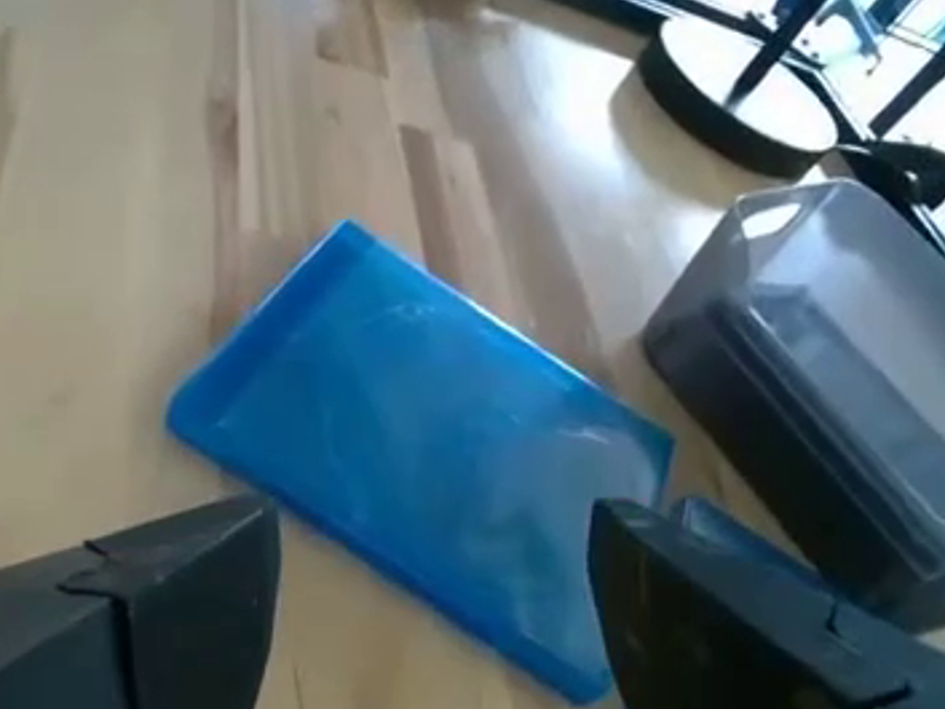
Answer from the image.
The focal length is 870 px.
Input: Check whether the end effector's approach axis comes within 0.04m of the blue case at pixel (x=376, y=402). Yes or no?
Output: No
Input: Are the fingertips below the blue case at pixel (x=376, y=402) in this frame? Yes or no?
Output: Yes
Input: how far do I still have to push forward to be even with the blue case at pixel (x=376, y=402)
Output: 0.212m
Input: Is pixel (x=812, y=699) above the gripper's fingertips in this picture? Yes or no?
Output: No
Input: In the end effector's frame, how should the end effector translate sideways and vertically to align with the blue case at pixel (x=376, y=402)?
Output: Left 0.005m, then down 0.067m
